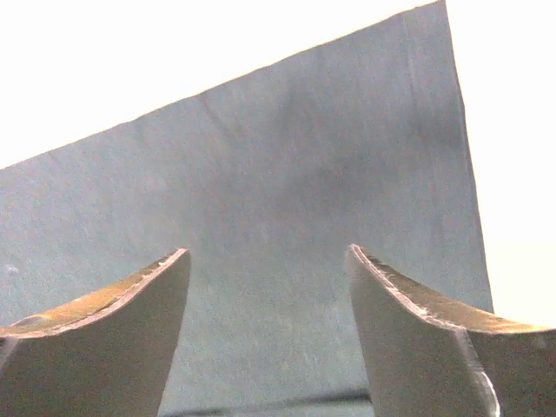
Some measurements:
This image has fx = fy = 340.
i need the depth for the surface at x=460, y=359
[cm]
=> approx. 5.7 cm
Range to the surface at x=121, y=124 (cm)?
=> approx. 23.1 cm
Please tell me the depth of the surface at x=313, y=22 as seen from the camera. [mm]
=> approx. 196 mm
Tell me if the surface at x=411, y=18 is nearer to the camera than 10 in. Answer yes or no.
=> yes
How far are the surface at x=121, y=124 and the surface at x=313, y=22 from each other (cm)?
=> approx. 14.1 cm
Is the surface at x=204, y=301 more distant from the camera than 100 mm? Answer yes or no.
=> yes
